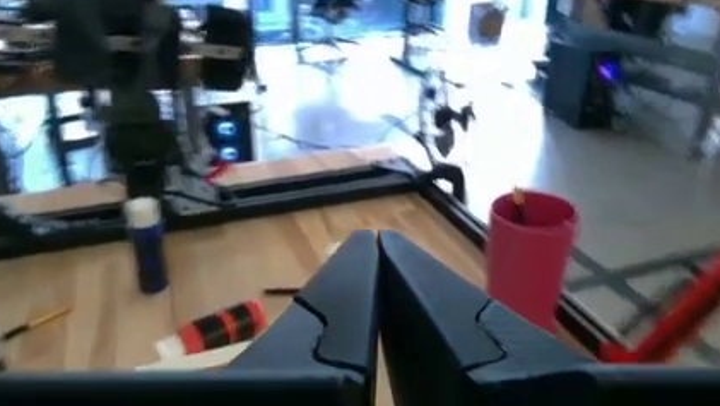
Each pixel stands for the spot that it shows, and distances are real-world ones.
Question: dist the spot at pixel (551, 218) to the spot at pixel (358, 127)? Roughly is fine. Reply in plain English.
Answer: The real-world distance between the spot at pixel (551, 218) and the spot at pixel (358, 127) is approximately 3.1 metres.

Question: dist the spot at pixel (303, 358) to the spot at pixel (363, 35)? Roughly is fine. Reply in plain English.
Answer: The real-world distance between the spot at pixel (303, 358) and the spot at pixel (363, 35) is approximately 4.8 metres.

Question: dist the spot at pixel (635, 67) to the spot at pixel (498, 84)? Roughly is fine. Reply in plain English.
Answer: The real-world distance between the spot at pixel (635, 67) and the spot at pixel (498, 84) is approximately 1.2 metres.

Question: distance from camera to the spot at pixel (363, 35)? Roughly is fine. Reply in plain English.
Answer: Seen from the camera, the spot at pixel (363, 35) lies at a depth of 4.6 metres.

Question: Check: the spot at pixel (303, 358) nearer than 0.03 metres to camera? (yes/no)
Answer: no

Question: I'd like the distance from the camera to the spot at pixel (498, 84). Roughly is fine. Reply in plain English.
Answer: The spot at pixel (498, 84) lies at roughly 4.5 metres from the camera.

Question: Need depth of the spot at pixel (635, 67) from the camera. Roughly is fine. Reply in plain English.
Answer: Along the camera's viewing axis, the spot at pixel (635, 67) is 3.5 metres out.

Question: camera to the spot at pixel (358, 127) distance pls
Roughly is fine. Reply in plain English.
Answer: The distance between the lens and the spot at pixel (358, 127) is 3.5 metres.

